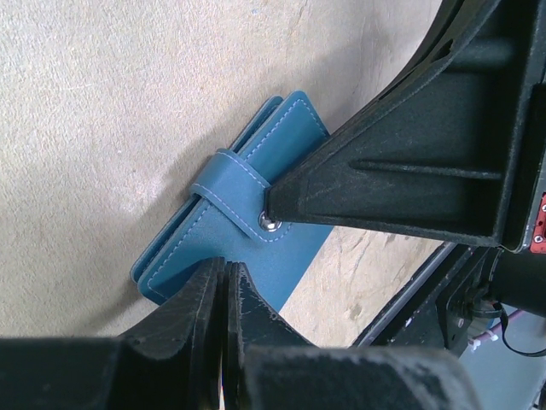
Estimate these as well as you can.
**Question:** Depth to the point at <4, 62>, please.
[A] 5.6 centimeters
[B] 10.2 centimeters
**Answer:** B

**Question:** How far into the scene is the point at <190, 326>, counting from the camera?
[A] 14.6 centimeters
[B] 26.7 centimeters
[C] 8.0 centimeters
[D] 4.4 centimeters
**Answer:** C

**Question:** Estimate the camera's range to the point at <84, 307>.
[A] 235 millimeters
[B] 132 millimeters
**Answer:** B

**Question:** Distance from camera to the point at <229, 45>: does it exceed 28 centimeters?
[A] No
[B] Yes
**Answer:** A

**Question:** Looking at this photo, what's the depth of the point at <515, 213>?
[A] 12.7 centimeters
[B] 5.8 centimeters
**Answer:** A

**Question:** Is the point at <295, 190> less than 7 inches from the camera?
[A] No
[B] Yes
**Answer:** B

